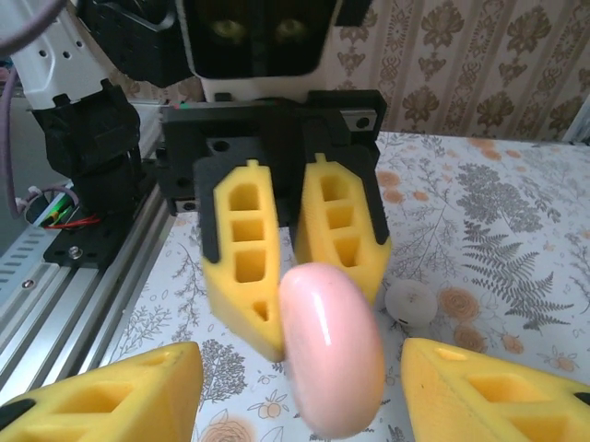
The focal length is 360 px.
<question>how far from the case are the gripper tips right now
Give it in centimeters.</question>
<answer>roughly 1.1 cm</answer>
